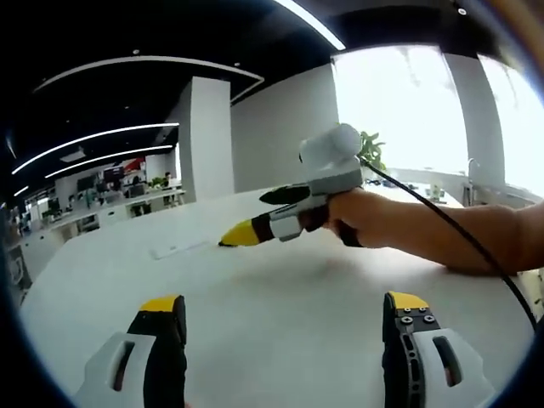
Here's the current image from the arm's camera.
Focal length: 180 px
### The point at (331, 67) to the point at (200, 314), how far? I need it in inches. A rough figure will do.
119

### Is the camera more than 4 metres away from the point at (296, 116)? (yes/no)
No

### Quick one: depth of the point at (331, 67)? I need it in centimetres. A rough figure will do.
195

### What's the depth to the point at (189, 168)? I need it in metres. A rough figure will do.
2.26

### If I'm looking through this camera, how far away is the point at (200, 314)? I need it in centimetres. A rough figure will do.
15

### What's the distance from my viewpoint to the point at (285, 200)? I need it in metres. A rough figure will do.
0.30

